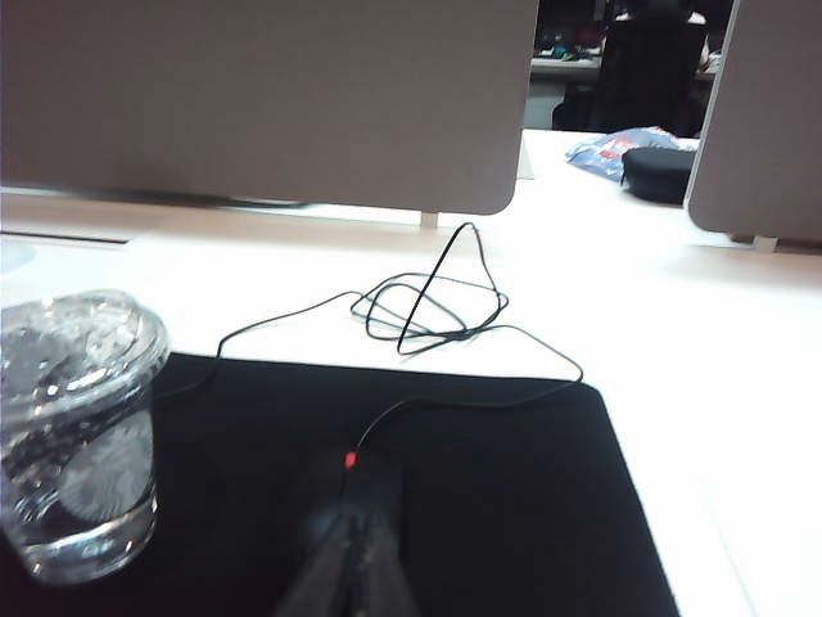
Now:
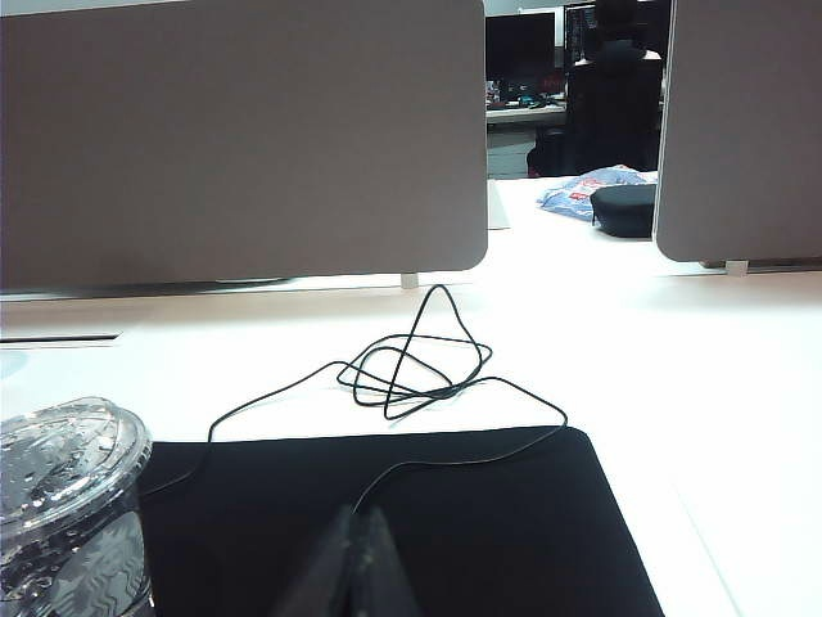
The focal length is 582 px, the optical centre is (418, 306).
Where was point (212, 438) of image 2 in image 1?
[221, 354]
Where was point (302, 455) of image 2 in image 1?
[312, 379]
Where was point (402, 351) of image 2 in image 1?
[421, 290]
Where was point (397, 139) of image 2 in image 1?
[436, 68]
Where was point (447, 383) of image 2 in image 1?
[462, 326]
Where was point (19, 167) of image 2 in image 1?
[38, 54]
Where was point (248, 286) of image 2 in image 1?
[265, 207]
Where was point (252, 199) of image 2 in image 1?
[277, 116]
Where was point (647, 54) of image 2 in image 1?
[693, 17]
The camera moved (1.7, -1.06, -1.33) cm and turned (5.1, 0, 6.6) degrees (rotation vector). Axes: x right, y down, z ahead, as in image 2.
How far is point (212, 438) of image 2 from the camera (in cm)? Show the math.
Same point in image 1: (221, 354)
Lens distortion: small
With the camera's turn undone = (221, 354) rotated by (-5.1, 0, -6.6) degrees = (228, 429)
Disparity in x = 228 - 212 = 16 px
Pixels from centre = 228 - 418 = -190 px
Depth = (focal length * move right - pixels from centre * move ahead) / disparity = (582 * 1.7 - (-190) * (-1.33)) / 16 = (989.4 - 252.7) / 16 = 736.7 / 16 = 46.0 cm
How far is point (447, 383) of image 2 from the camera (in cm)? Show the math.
Same point in image 1: (462, 326)
Lens distortion: small
With the camera's turn undone = (462, 326) rotated by (-5.1, 0, -6.6) degrees = (467, 373)
Disparity in x = 467 - 447 = 20 px
Pixels from centre = 467 - 418 = 49 px
Depth = (focal length * move right - pixels from centre * move ahead) / disparity = (582 * 1.7 - 49 * (-1.33)) / 20 = (989.4 - (-65.17)) / 20 = 1054.57 / 20 = 52.7 cm
